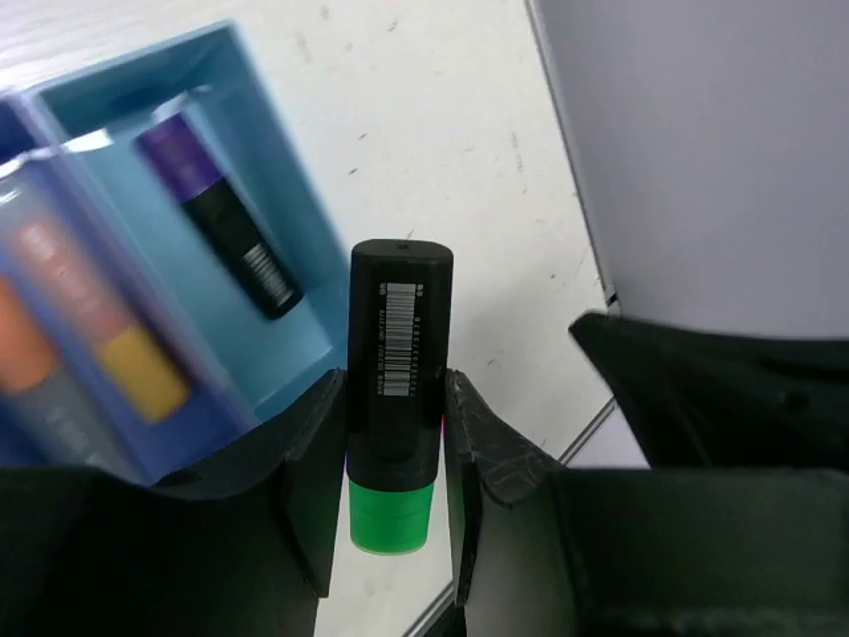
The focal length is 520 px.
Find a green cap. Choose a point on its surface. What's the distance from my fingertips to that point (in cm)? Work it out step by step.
Where the fingertips would meet: at (395, 382), depth ≈ 14.9 cm
Green cap: at (390, 523), depth ≈ 15.4 cm
Ahead = object depth − fingertip depth = 15.4 − 14.9 = 0.5 cm
Right of the fingertips ≈ -0.2 cm
Down from the fingertips ≈ 4.2 cm
Total distance = √(ahead² + right² + down²) = √(0.5² + (-0.2)² + 4.2²) = 4.2 cm
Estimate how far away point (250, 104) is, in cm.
20.9
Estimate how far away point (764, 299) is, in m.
0.44
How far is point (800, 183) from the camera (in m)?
0.37
